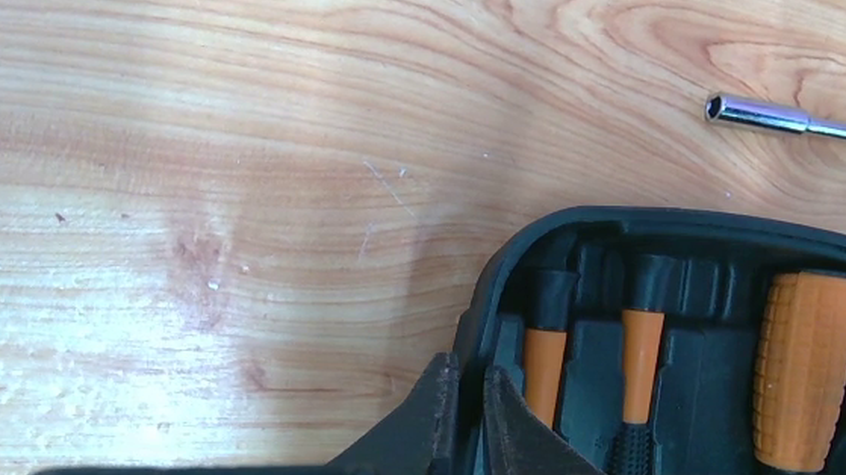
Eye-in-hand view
1. How far should the end effector advance along its axis to be level with the big orange-handled screwdriver at 805,372? Measure in meters. Return JSON.
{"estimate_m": 0.016}
2. left/right distance from the fingertips to the big orange-handled screwdriver at 805,372
Measure in meters. Return JSON. Positive means right.
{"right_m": 0.099}
